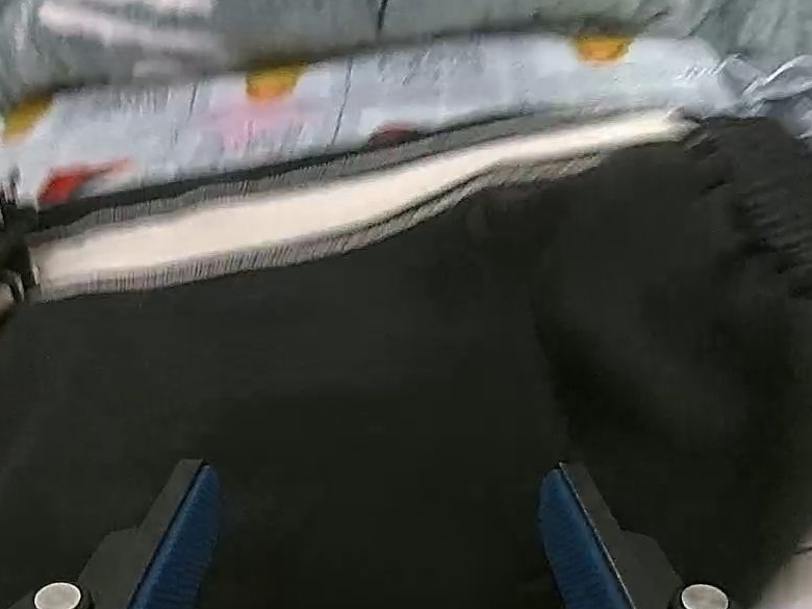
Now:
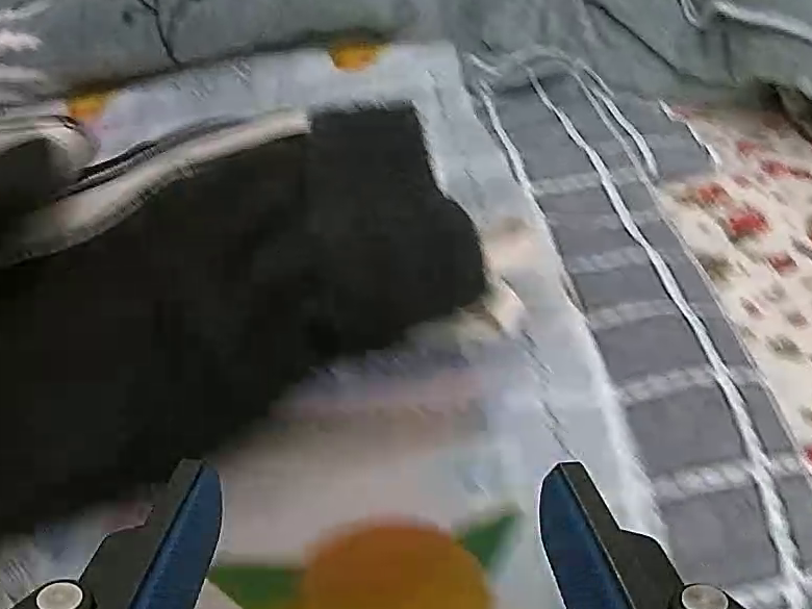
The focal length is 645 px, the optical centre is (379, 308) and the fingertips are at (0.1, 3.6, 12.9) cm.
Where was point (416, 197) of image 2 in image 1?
out of view
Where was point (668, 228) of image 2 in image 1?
out of view
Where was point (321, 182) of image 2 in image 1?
[758, 208]
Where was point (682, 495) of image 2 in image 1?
out of view
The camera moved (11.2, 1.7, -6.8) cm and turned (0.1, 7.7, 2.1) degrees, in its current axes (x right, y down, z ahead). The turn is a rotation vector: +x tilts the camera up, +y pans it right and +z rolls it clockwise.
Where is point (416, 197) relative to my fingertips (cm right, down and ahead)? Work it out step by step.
Same point in image 1: out of view, so can't triangulate
Depth by eye ≈ 23.6 cm
Right of the camera = (x - centre x) * depth / focal length = (416 - 379) * 23.6 / 645 = 1.4 cm
Down from the camera = (y - centre y) * depth / focal length = (197 - 308) * 23.6 / 645 = -4.1 cm
Offset = (right, down, depth) - fingertips = (1.4, -4.1, 23.6) - (0.1, 3.6, 12.9) = (1.3, -7.7, 10.7) cm
Would the fingertips close on that exact spot? no
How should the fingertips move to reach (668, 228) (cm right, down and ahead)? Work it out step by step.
Same point in image 1: out of view, so can't triangulate
Depth by eye ≈ 27.2 cm
Right of the camera ≈ 13.2 cm
Down from the camera ≈ -3.7 cm
Offset = (right, down, depth) - fingertips = (13.2, -3.7, 27.2) - (0.1, 3.6, 12.9) = (13.1, -7.3, 14.3) cm
Would the fingertips close on that exact spot? no
